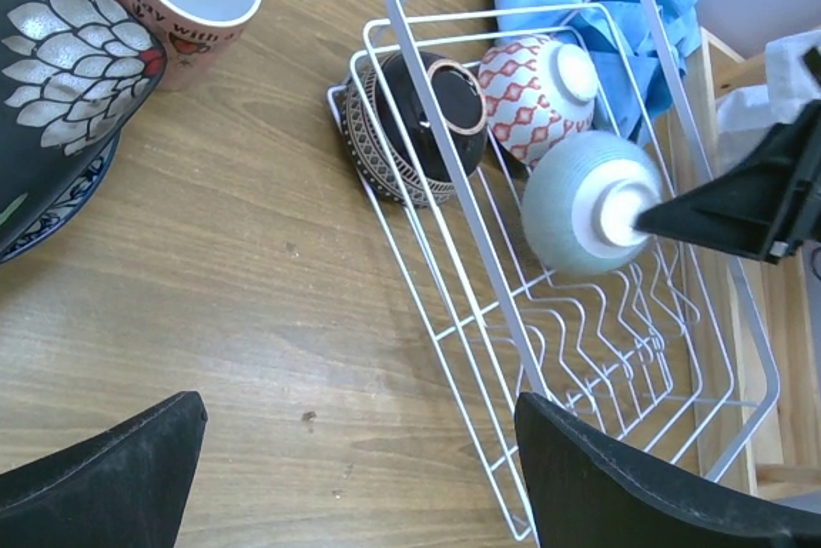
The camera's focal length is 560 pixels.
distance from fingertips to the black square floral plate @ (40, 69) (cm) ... 23
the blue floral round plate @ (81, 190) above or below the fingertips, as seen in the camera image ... above
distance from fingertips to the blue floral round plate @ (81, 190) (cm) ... 19
